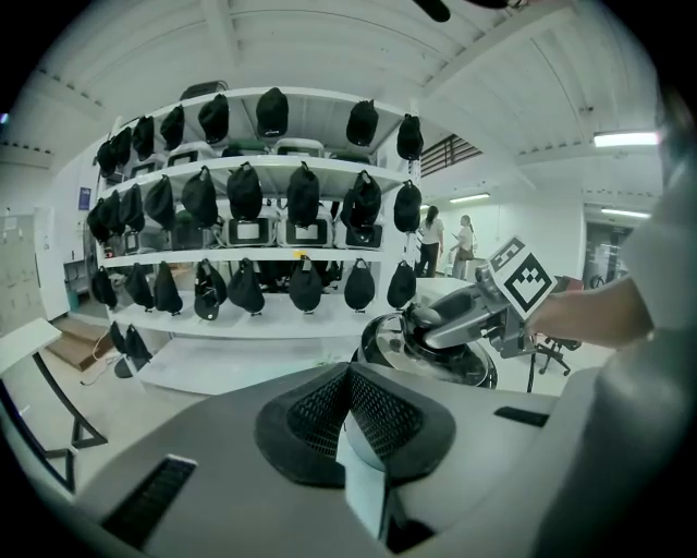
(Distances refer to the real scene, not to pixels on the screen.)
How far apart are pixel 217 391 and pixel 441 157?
5.59m

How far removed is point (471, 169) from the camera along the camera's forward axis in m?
2.71

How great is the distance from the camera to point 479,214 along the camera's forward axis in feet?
10.89

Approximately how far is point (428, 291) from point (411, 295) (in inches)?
20.98

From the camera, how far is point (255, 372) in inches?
39.82

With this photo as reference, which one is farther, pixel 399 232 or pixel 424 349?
pixel 399 232

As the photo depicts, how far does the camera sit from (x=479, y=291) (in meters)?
0.21

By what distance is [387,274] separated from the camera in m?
1.22

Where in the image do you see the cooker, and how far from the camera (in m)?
[437, 360], 0.221 m

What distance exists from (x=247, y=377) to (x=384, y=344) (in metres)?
1.17

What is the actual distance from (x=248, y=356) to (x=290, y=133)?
1.72 metres

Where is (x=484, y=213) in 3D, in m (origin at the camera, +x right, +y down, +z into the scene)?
(3.422, -1.702, 3.219)

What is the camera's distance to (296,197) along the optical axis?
1.941ft

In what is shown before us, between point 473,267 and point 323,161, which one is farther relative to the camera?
point 473,267

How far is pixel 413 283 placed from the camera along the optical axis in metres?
0.81

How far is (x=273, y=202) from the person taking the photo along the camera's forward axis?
116.2cm

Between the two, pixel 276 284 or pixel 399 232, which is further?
pixel 276 284

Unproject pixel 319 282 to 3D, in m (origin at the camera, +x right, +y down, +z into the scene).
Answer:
(-0.119, 0.006, 0.726)
